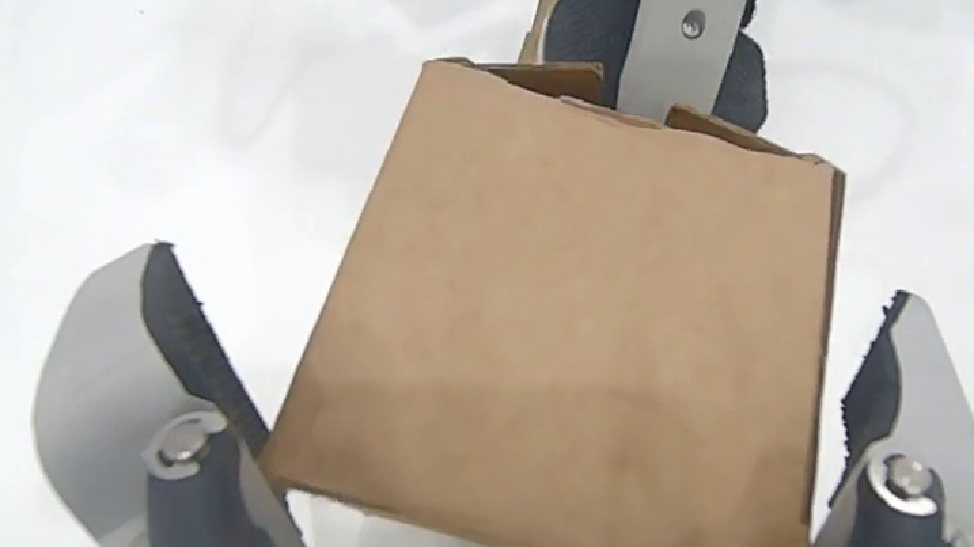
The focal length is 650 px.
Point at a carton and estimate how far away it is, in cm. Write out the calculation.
Location: (571, 352)
Edge pixels: (340, 269), (820, 395)
Apparent size = √((820 - 340)² + (395 - 269)²) = 496 px
True size ≈ 8.3 cm
Depth = focal length · true size / apparent size = 650 · 8.3 / 496 = 10.9 cm
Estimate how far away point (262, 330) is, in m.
0.18
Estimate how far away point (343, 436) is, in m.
0.10
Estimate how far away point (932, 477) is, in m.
0.08
